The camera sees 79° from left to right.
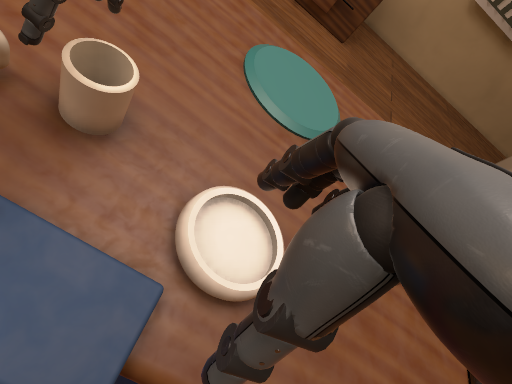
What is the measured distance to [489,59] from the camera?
275.7 centimetres

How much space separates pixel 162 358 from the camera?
0.376 metres

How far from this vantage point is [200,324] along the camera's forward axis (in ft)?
1.372

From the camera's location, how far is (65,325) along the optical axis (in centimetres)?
32.1

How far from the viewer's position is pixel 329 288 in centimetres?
8.8

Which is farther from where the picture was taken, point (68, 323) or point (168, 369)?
point (168, 369)

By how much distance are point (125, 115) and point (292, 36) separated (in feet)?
5.566

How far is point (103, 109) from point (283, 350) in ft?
1.346

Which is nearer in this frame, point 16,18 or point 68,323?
point 68,323

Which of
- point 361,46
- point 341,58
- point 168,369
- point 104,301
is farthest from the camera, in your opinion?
point 361,46

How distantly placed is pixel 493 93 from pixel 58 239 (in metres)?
3.702

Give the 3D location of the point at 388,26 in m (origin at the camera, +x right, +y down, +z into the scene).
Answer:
(1.191, -1.488, 2.807)

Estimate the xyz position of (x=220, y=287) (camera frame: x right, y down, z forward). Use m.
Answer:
(-0.048, 0.129, 0.422)

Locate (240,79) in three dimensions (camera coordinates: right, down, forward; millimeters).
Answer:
(-36, -258, 716)

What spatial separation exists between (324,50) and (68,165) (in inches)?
79.47

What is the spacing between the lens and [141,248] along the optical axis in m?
0.422

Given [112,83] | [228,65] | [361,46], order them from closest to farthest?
[112,83] → [228,65] → [361,46]

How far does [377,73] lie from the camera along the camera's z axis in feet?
7.924

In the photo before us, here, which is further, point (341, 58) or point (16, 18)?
point (341, 58)

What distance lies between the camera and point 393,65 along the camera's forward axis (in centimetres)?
271.5

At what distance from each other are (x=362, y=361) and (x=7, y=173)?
597 mm

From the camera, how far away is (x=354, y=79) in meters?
2.126

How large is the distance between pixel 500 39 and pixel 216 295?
337.0 centimetres
